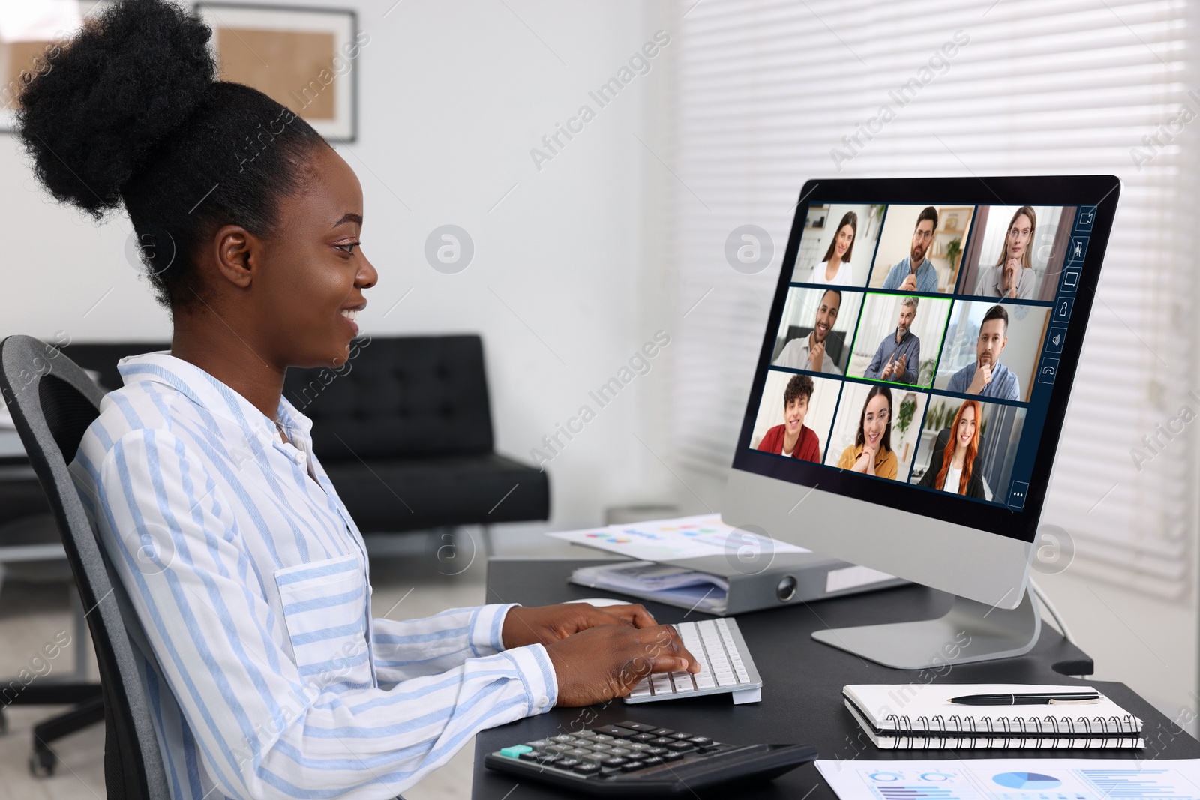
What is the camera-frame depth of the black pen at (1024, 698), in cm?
96.5
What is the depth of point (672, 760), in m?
0.835
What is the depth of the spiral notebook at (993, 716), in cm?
92.5
